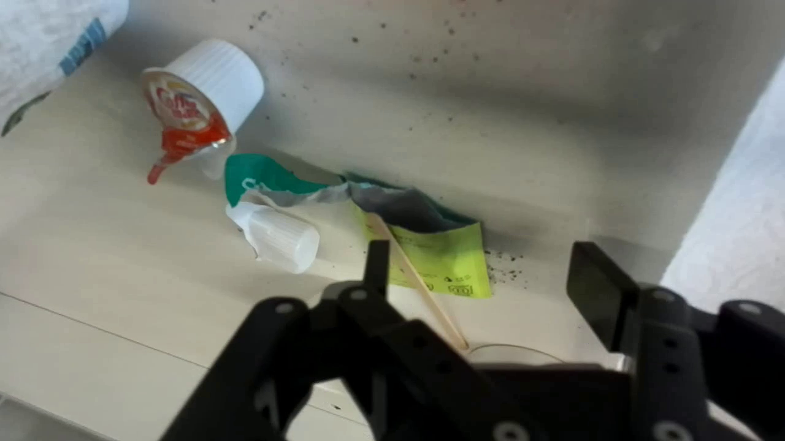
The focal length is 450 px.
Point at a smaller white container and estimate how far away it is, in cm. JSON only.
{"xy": [282, 237], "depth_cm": 21.5}
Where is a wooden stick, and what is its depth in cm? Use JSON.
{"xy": [382, 230], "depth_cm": 19.8}
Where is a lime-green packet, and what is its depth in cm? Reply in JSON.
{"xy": [437, 234], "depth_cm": 18.9}
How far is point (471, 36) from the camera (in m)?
0.13
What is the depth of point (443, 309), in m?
0.25
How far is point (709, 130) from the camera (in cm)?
12.4
